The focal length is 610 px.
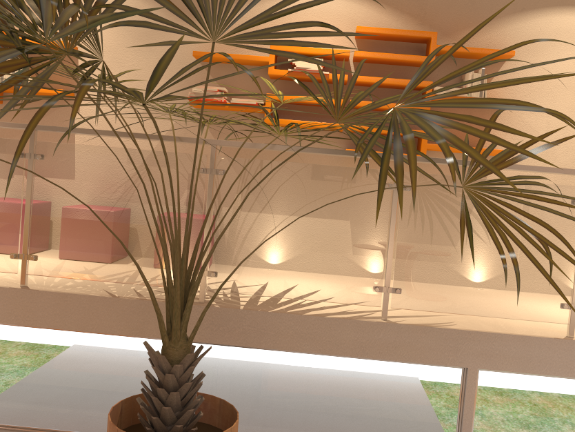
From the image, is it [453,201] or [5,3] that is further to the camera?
[453,201]

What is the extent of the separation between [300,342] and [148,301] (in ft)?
2.80

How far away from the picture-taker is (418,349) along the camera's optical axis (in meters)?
3.27

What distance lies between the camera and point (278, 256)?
10.9 ft

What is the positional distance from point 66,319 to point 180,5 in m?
2.57

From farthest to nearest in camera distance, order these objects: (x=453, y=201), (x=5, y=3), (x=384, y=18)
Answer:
(x=384, y=18) > (x=453, y=201) > (x=5, y=3)

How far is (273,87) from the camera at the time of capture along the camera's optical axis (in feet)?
12.1

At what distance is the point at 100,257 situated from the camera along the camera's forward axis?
3.37m

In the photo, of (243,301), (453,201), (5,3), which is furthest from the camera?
(243,301)

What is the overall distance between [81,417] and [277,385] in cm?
111

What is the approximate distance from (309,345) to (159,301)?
33.4 inches

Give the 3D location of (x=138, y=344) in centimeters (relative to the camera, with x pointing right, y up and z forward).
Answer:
(-82, -71, 339)

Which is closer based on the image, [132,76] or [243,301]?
[243,301]

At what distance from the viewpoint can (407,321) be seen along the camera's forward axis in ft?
11.0

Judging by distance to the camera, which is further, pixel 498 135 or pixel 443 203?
pixel 498 135

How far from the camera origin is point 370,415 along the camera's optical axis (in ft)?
11.0

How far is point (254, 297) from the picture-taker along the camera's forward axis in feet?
12.0

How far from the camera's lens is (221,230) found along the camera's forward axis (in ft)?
10.9

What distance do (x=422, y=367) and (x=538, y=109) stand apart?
2019 millimetres

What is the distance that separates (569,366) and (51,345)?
2.81 metres

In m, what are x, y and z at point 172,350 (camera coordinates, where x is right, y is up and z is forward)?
(-0.50, -0.58, 2.65)

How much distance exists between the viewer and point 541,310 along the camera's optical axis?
10.7 ft

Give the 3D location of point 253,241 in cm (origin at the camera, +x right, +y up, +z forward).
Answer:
(-18, -14, 332)
